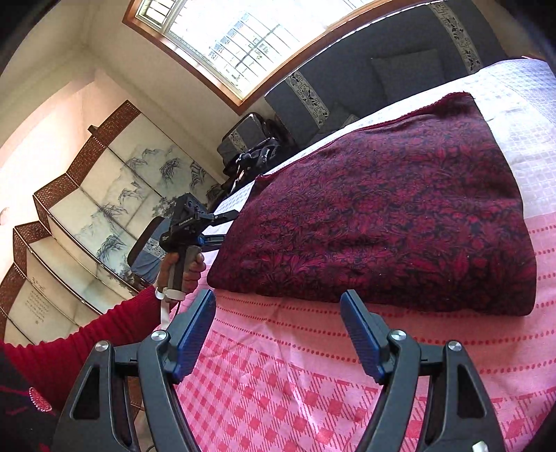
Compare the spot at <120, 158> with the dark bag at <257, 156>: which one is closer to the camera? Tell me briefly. the dark bag at <257, 156>
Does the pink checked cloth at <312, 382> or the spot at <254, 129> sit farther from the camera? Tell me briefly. Farther: the spot at <254, 129>
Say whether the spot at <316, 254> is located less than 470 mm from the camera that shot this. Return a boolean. true
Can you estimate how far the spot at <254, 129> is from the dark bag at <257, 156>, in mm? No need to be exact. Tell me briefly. 488 mm or so.
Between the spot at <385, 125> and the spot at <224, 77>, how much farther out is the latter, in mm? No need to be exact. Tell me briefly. 1228 mm.
